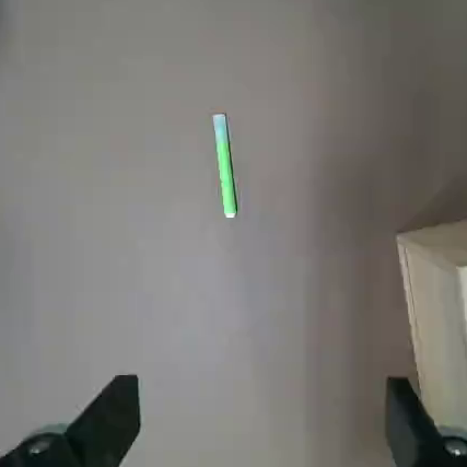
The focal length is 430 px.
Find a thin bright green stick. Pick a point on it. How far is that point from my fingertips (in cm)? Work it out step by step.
Where the fingertips would meet: pixel (264, 383), depth ~ 15.6 cm
Thin bright green stick: pixel (218, 118), depth ~ 54.6 cm
Forward = object depth - fingertip depth = 54.6 - 15.6 = 39.0 cm
Right of the fingertips ~ -8.1 cm
Down from the fingertips ~ -21.4 cm
Total distance = sqrt(forward**2 + right**2 + down**2) = sqrt(39.0**2 + (-8.1)**2 + (-21.4)**2) = 45.2 cm
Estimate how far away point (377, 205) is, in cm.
56.4
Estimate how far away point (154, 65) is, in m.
0.535
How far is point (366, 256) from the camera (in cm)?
57.4
